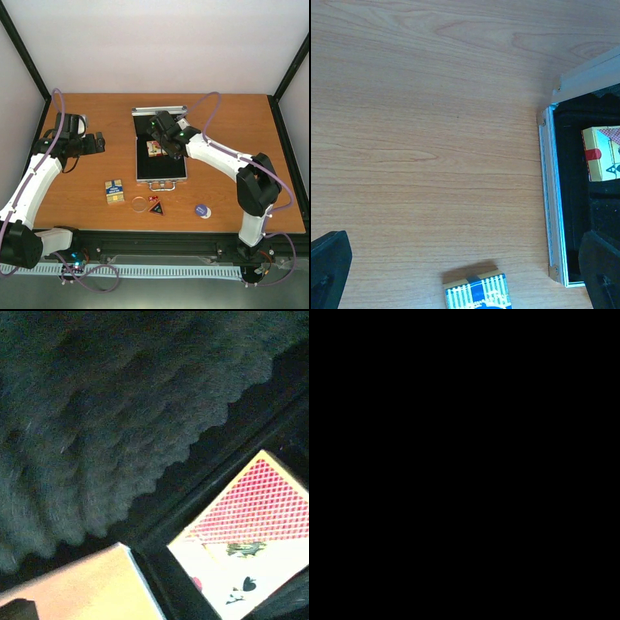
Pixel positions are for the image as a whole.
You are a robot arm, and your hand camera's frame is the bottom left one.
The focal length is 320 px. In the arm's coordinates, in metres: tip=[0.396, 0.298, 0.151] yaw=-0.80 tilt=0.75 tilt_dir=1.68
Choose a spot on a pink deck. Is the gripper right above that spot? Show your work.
Pink deck: pixel (264, 537)
Where the gripper would land: (289, 563)
Offset right in the picture ≈ -0.014 m
Offset up in the picture ≈ 0.013 m
Picture right, in the arm's axes = (cos(yaw), sin(yaw)) = (cos(-0.80), sin(-0.80)) = (0.697, -0.717)
Picture up, in the arm's axes = (-sin(yaw), cos(yaw)) = (0.717, 0.697)
Move = offset right × picture right + offset up × picture up = -0.014 × (0.697, -0.717) + 0.013 × (0.717, 0.697) = (0.000, 0.019) m
New position = tip + move = (0.396, 0.298) + (0.000, 0.019) = (0.396, 0.317) m
Length of the move = √(0.000² + 0.019²) = 0.019 m
Lined up (within 0.02 m)? 0.019 < 0.02, so yes
